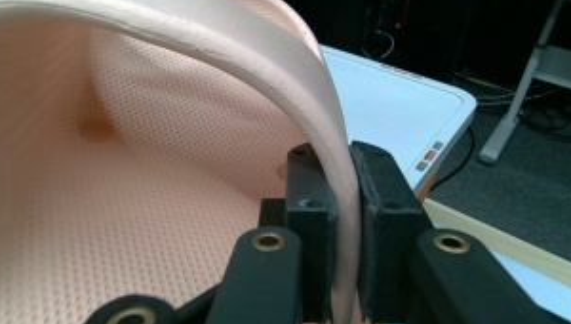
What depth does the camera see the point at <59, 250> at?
roughly 12 centimetres
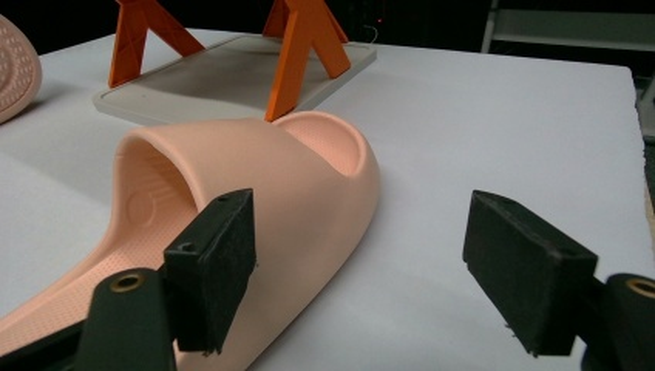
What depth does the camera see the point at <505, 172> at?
roughly 23 centimetres
